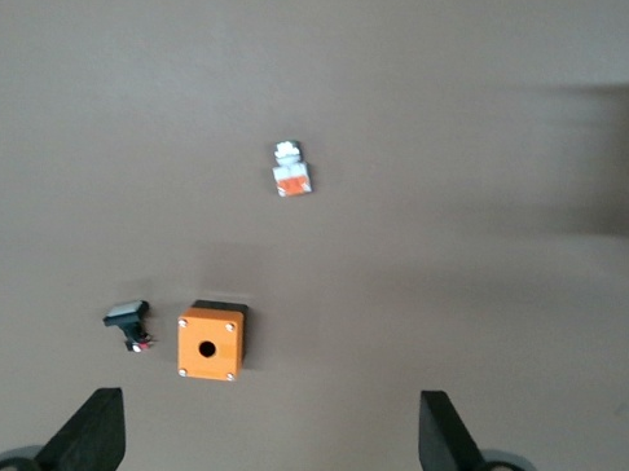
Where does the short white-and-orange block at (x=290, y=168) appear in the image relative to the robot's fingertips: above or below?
Above
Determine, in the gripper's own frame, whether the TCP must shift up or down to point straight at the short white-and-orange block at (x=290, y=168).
Up
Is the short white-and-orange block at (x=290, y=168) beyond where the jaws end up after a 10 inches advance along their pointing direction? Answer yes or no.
Yes
